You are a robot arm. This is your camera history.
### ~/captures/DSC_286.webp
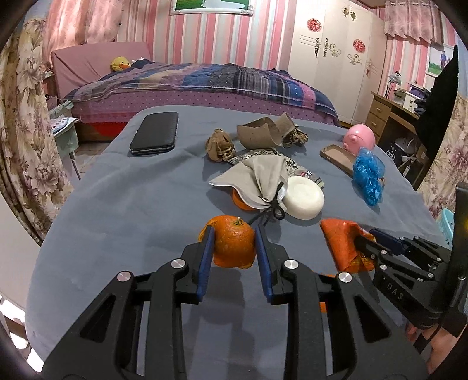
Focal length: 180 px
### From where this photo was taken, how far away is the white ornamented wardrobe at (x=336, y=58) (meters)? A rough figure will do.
1.7

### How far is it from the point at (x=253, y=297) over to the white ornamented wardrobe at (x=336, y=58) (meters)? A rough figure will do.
2.8

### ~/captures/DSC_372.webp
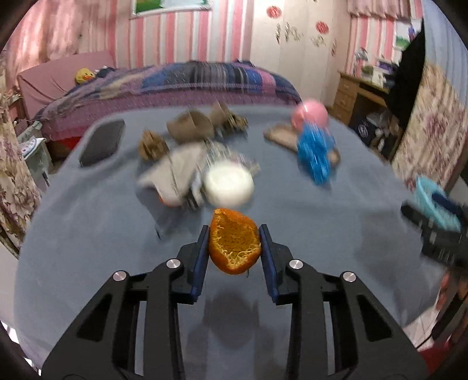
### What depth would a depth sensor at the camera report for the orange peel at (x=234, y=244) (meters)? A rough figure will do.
0.1

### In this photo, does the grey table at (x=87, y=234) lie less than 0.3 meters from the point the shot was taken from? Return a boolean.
True

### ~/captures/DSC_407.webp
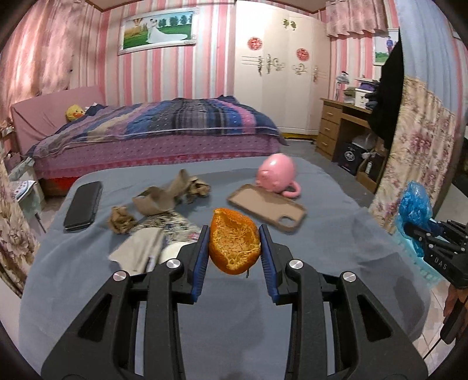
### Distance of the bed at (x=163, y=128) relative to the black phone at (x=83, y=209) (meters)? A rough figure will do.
0.8

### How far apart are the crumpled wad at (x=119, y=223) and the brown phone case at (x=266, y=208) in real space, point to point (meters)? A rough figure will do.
0.3

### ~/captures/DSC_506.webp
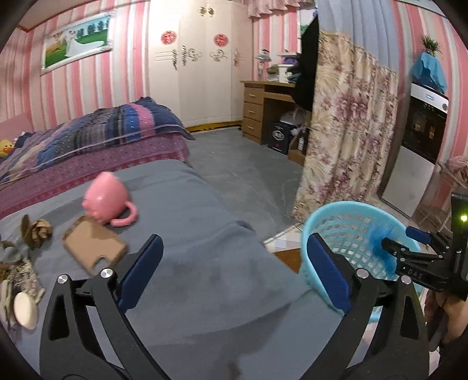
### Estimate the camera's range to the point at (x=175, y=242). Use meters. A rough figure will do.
0.2

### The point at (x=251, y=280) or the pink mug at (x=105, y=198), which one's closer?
point at (x=251, y=280)

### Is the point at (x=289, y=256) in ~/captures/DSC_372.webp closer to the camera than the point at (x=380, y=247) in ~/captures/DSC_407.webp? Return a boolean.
True

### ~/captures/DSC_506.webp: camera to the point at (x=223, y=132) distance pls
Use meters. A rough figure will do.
2.4

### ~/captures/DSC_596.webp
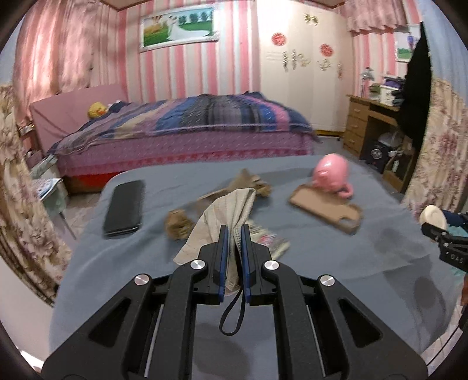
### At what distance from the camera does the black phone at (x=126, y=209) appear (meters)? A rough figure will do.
0.3

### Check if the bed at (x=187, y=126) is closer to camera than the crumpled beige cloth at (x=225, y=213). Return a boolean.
False

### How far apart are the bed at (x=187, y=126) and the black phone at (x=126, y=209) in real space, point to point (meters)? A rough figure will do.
0.8

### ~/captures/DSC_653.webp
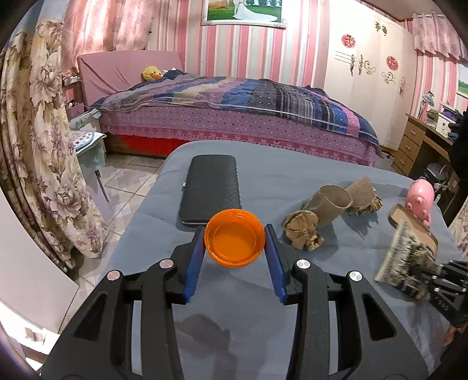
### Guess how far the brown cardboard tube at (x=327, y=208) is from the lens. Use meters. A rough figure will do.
0.2

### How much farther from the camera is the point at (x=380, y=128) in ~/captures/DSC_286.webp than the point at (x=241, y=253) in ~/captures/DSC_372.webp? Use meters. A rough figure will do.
1.4

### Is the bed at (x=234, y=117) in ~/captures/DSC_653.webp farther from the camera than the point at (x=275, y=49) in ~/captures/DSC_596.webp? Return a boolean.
False

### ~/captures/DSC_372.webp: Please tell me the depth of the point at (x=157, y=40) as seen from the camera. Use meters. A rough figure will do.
2.0

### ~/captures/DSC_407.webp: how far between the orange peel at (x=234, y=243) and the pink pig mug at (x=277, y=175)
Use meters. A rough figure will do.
0.3

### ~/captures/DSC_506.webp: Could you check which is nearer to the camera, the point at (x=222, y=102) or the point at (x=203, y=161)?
point at (x=203, y=161)

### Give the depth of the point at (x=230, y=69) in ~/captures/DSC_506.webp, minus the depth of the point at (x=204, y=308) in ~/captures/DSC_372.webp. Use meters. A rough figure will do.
2.1

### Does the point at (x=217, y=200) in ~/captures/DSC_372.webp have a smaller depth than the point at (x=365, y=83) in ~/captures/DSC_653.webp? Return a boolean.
True

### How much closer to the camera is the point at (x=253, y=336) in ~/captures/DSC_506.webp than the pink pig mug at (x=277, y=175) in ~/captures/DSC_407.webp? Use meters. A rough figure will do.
0.2

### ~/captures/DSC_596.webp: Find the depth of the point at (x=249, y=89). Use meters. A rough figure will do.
2.7

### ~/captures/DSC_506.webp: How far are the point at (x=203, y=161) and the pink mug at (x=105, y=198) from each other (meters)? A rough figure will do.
1.4

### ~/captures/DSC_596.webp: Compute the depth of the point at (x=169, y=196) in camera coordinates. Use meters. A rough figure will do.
0.4

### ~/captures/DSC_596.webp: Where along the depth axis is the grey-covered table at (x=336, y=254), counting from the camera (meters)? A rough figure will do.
0.2

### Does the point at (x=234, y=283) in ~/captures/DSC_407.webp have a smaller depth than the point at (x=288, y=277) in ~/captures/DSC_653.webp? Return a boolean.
False

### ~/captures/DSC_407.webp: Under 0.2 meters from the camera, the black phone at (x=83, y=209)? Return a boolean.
False

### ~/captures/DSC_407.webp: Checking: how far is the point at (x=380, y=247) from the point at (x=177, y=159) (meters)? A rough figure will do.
1.1

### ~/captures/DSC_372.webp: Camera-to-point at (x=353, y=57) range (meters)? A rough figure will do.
1.8

